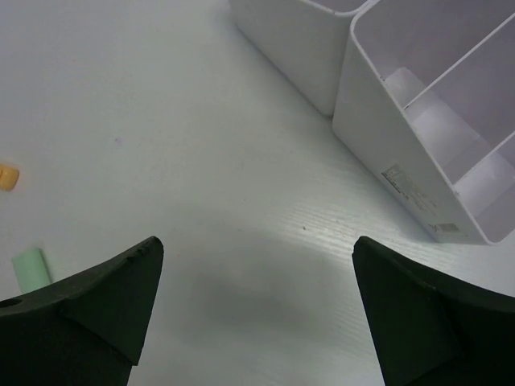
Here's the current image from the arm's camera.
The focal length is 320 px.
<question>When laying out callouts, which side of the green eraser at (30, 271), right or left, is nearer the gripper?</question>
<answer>right</answer>
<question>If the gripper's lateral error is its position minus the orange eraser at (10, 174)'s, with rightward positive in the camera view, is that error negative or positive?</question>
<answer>positive</answer>
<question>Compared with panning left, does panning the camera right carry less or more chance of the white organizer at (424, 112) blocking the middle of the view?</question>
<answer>more</answer>
